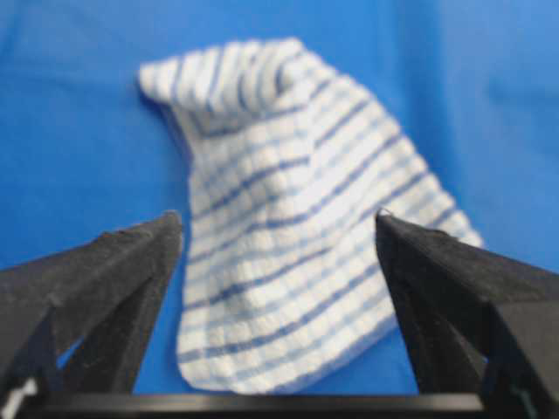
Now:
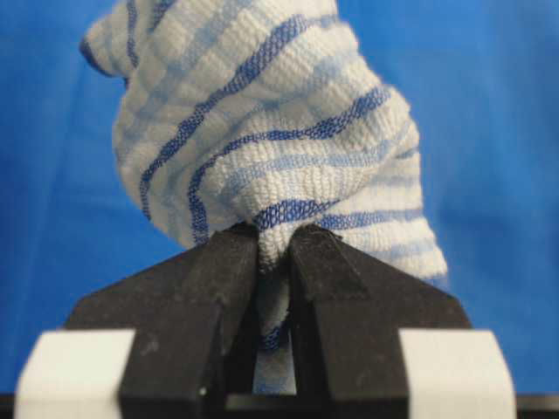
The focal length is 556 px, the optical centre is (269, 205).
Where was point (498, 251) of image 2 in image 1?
[556, 119]
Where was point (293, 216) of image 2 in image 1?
moved
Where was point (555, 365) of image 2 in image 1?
out of view
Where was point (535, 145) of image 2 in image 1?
out of view
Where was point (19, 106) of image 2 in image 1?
out of view
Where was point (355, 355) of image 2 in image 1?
on the gripper
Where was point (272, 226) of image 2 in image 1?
moved
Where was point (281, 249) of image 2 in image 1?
moved
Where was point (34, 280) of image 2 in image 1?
out of view
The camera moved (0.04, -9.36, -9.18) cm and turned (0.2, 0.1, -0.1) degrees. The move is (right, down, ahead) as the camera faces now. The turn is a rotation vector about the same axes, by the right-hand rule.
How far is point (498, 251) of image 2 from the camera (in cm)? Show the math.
Match in image 1: (556, 119)
Lens distortion: small
Without the rotation = (556, 119) rotated by (-0.2, -0.1, 0.1) degrees = (555, 122)
Parallax in y = 122 - 251 = -129 px
Pixels from centre = 122 - 205 = -83 px
Depth = (focal length × move down - pixels from centre × move ahead) / parallax = (556 × (-9.36) - (-83) × (-9.18)) / (-129) = (-5204.16 - 761.94) / (-129) = -5966.1 / (-129) = 46.2 cm
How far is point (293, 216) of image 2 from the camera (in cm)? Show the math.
Match in image 1: it moved, so can't triangulate
Estimated depth ≈ 13.2 cm
